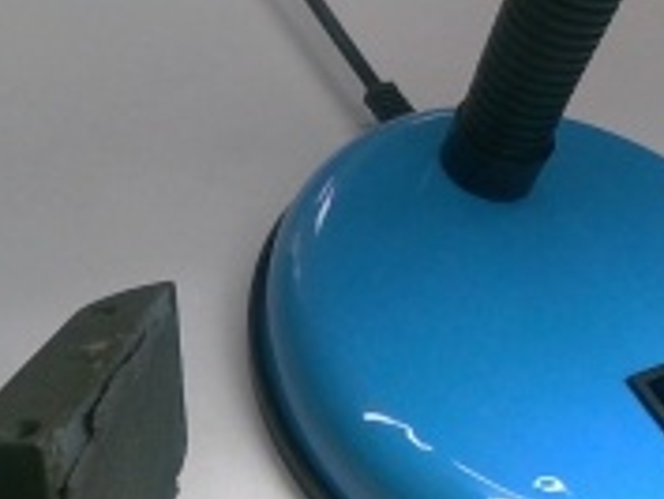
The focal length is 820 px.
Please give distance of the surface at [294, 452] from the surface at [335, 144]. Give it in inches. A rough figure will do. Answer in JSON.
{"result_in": 4}

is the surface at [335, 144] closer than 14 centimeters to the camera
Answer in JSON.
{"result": false}

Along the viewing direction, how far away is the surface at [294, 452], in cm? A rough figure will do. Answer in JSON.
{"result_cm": 16}

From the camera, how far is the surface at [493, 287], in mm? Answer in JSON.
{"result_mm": 174}

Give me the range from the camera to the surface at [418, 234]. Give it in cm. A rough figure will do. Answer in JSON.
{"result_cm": 18}

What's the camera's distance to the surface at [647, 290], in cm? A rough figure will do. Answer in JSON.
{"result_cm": 18}

